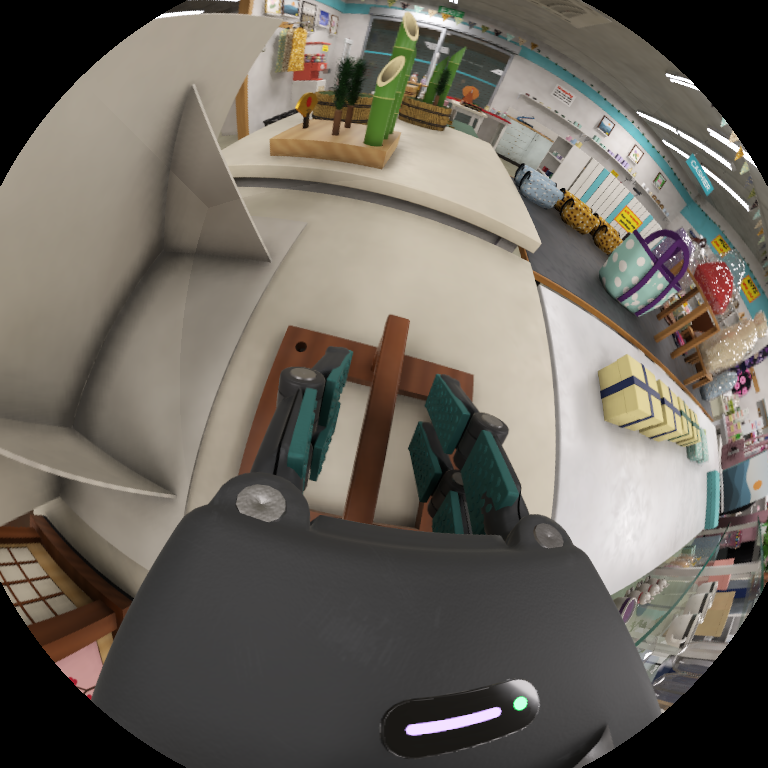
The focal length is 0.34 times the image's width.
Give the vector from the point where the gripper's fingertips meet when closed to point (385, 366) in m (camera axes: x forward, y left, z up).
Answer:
(0.032, -0.001, 0.028)

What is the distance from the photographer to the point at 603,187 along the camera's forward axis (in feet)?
5.39

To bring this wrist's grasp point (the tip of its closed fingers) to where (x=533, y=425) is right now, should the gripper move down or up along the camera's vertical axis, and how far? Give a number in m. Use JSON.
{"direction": "down", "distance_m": 0.027}

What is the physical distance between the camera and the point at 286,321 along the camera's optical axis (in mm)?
230

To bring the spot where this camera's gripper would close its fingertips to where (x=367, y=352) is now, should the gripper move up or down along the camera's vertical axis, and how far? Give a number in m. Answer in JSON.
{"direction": "up", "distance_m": 0.044}

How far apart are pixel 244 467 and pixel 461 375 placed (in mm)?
200

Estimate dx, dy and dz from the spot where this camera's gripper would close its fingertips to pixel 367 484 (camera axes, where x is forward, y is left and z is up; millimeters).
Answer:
(5, 8, -37)

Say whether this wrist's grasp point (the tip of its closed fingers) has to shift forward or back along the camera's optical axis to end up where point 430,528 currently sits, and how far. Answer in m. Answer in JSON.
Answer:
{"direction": "forward", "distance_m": 0.051}

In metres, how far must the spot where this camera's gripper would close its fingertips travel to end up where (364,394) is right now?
0.09

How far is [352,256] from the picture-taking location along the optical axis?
0.905ft

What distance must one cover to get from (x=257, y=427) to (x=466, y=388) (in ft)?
0.59

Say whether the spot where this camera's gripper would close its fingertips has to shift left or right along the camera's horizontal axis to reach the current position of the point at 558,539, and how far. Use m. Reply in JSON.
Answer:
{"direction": "right", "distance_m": 0.038}

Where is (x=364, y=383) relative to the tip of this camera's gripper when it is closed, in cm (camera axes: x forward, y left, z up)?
(9.1, 1.6, 1.8)

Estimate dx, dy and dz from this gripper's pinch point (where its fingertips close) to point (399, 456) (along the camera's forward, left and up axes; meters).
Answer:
(0.080, -0.013, -0.042)

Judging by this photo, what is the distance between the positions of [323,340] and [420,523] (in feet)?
0.56

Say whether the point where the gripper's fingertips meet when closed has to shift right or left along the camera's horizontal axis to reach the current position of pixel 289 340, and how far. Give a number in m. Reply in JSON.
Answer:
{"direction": "left", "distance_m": 0.080}

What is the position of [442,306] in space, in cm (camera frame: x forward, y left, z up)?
(27.4, -6.5, 8.6)

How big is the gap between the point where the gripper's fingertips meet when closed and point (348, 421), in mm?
87

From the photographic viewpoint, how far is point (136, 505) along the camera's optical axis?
136 mm

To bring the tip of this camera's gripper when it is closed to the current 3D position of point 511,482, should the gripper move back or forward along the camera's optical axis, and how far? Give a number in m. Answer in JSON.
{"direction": "back", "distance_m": 0.068}
